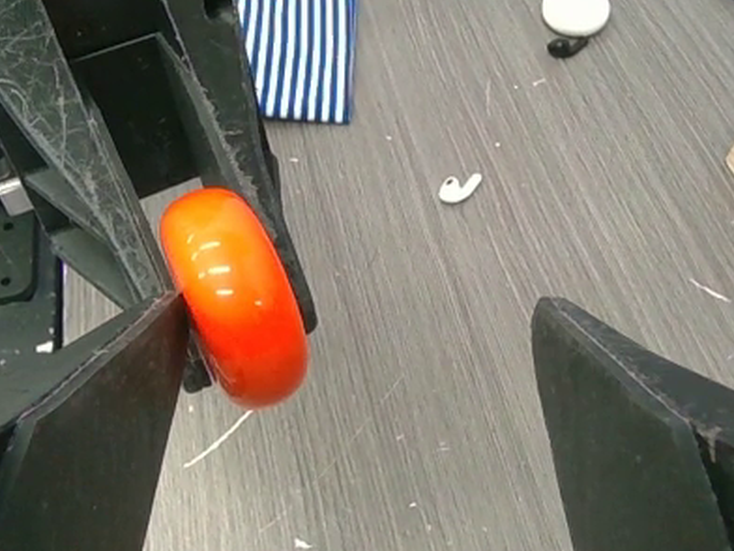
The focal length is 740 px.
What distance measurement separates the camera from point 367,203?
0.464 m

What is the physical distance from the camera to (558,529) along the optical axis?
36.6cm

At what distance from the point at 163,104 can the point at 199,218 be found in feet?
0.238

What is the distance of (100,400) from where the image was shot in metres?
0.106

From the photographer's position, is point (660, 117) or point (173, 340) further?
point (660, 117)

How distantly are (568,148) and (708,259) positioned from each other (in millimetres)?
112

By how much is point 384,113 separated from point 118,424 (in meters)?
0.412

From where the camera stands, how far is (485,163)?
478 mm

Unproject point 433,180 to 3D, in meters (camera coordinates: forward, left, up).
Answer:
(0.472, -0.043, 0.061)

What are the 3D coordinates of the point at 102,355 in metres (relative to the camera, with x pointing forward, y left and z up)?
(0.110, 0.039, -0.012)

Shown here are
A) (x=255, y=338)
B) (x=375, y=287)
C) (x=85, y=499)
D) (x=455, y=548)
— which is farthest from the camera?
(x=375, y=287)

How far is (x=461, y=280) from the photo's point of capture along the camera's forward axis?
1.429 feet

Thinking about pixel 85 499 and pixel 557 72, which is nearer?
pixel 85 499

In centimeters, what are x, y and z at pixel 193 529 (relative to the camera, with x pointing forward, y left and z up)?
(36.9, 8.5, -12.4)

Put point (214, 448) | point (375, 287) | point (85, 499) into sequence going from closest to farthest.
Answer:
point (85, 499) → point (214, 448) → point (375, 287)

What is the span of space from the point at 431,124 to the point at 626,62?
155 millimetres

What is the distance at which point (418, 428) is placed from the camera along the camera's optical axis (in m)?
0.393

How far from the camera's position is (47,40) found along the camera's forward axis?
0.159 meters

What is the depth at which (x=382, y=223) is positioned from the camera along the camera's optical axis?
456 millimetres

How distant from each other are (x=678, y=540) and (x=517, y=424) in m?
0.316

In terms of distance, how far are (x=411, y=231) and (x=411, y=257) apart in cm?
1.9

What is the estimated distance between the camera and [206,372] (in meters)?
0.167

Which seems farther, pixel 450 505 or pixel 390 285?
pixel 390 285
